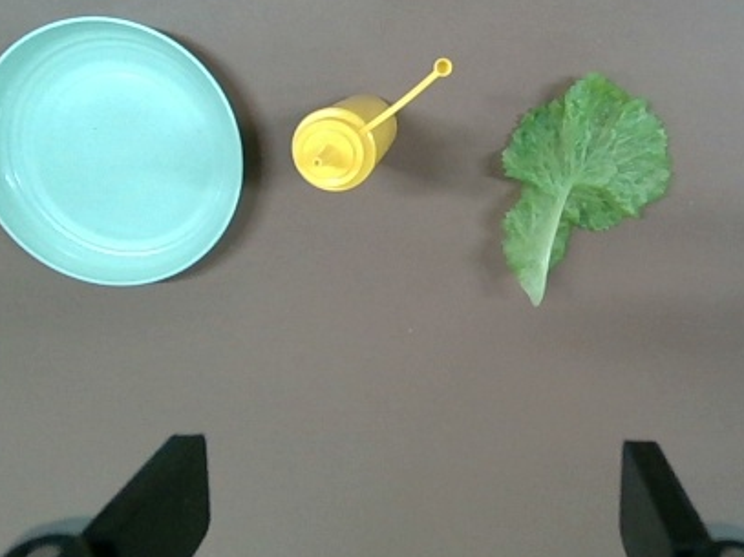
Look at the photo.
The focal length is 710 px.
From the tips of the fingers, how far is it to the green lettuce leaf? -> 0.382 m
From the tips of the fingers, how far is it to the yellow mustard bottle? -> 0.247 m
